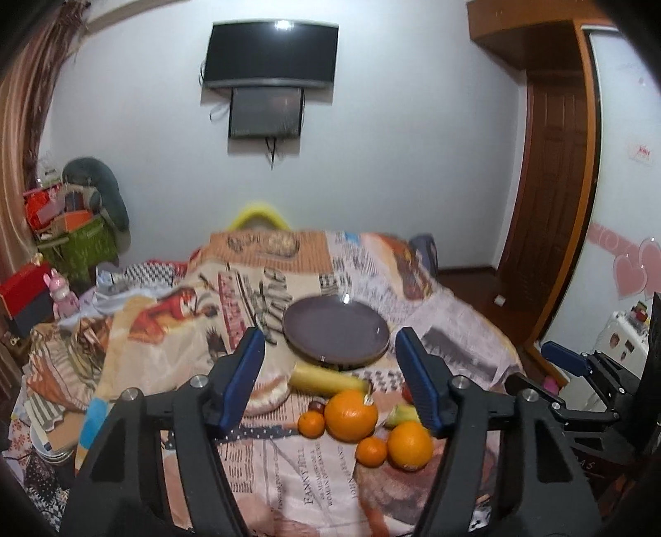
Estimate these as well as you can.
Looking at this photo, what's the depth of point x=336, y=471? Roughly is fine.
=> It's roughly 21 centimetres from the lens.
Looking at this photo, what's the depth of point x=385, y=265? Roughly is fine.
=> It's roughly 68 centimetres from the lens.
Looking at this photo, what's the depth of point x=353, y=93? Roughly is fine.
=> It's roughly 124 centimetres from the lens.
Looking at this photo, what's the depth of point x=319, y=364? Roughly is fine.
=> It's roughly 38 centimetres from the lens.
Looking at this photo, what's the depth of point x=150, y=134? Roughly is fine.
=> It's roughly 104 centimetres from the lens.
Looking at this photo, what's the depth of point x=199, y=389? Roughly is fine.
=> It's roughly 7 centimetres from the lens.
